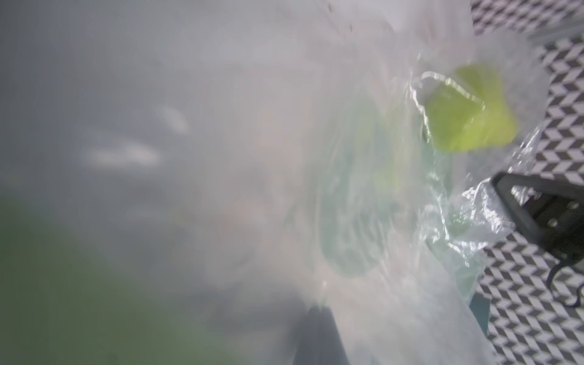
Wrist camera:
Checking: how far is the spot at pixel (523, 331) from the spot at pixel (328, 50) in millimeters? A rough figure will do.
Answer: about 800 millimeters
The spot at pixel (307, 307) and the spot at pixel (523, 331): how much farther off is the second one in millimeters? A rough figure will do.
Answer: about 417 millimeters
i need the depth for the spot at pixel (539, 12)
(Unit: millimeters) A rough figure will do.
Answer: about 431 millimeters
How far from the spot at pixel (511, 294) is the spot at pixel (539, 12) in millimeters? A rough figure will do.
Answer: about 620 millimeters
Is it the spot at pixel (328, 50) or the spot at pixel (497, 304) that's closer to the camera?
Answer: the spot at pixel (328, 50)
I'm trying to tell which is farther from the camera, the spot at pixel (289, 52) or the spot at pixel (511, 294).
Answer: the spot at pixel (511, 294)
